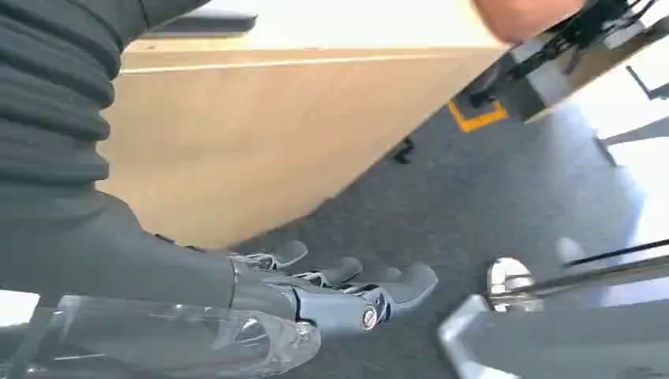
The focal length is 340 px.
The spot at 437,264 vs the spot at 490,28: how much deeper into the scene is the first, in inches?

27.8in

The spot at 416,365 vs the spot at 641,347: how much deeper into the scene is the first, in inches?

10.4in

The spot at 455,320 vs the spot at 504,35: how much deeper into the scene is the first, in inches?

23.4in

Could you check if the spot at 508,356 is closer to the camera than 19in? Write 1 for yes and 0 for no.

0

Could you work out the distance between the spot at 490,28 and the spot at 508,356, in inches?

34.5in

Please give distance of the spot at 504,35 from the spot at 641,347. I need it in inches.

29.4in

